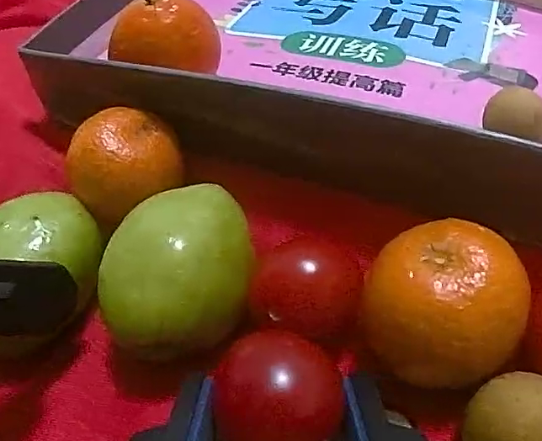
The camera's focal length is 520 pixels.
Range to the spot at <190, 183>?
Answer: The depth is 17.0 cm.
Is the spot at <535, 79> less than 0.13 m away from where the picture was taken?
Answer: No.
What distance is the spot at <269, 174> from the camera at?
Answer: The camera is 16.6 cm from the spot at <269, 174>.
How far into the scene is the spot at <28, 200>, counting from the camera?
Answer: Its depth is about 14.4 cm.
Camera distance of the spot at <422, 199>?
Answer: 14.4 cm from the camera.
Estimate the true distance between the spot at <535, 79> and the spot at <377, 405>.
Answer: Somewhere around 15.2 cm.
